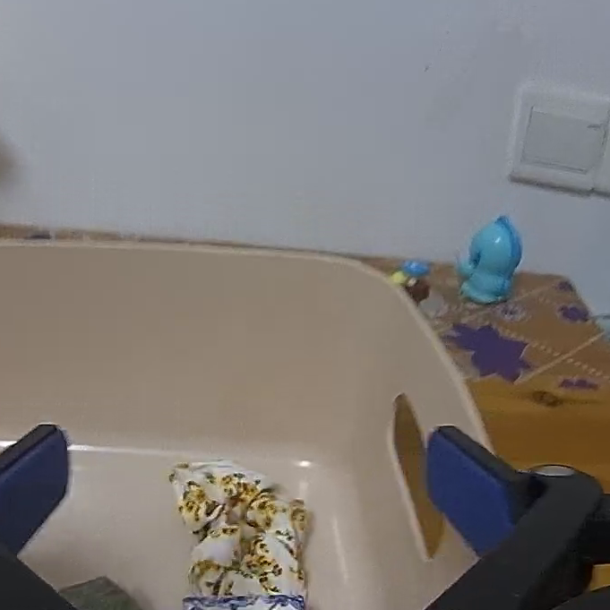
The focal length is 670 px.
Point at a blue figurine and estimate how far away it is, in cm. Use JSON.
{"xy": [496, 248], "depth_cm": 52.9}
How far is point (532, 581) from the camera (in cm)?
6.5
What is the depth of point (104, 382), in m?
0.338
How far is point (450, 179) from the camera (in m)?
0.594
